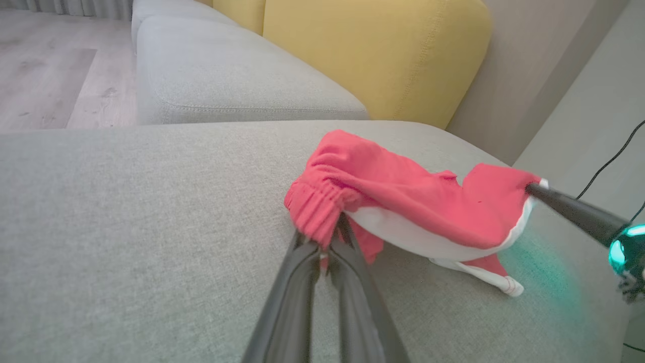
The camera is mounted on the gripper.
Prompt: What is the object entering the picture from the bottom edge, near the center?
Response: It is a dark two-fingered gripper.

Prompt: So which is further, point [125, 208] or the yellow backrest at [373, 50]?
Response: The yellow backrest at [373, 50]

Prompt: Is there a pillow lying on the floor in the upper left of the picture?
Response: No, there is no pillow on the floor there.

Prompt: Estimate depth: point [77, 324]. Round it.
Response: 12 cm

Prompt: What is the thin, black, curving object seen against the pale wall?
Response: It appears to be a cable.

